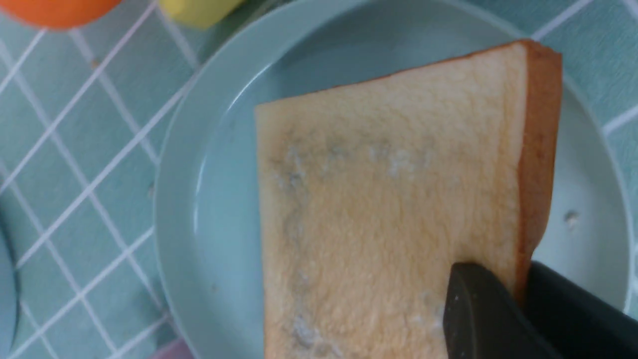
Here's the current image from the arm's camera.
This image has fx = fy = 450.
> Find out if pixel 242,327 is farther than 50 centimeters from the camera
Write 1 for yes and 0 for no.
0
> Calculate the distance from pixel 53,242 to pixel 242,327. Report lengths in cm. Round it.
13 centimeters.
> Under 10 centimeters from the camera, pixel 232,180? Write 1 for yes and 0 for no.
0
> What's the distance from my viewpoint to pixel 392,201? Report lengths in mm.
125 millimeters.
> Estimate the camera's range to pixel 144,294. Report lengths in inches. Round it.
9 inches.
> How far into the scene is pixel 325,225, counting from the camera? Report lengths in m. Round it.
0.14 meters.
